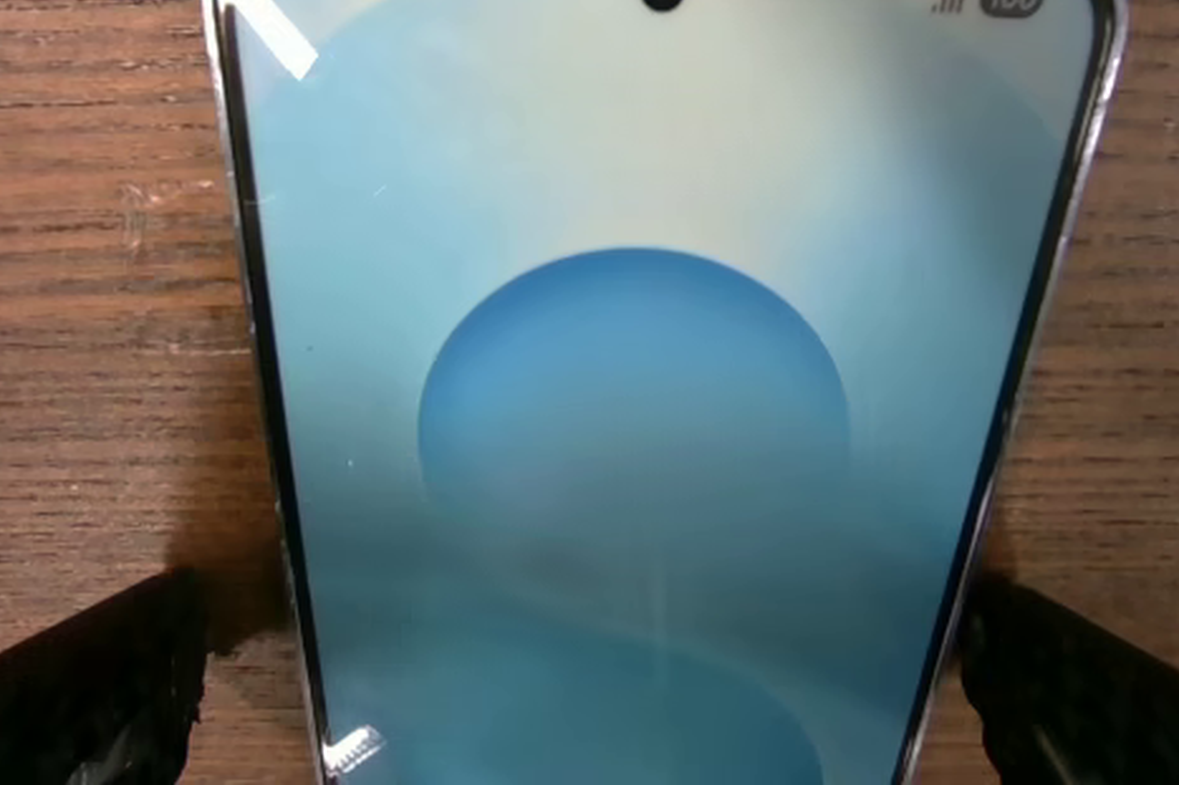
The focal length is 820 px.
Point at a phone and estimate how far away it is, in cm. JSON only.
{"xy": [662, 150], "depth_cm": 7.1}
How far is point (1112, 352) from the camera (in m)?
0.087
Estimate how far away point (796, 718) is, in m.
0.098
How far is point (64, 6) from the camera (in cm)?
7.3
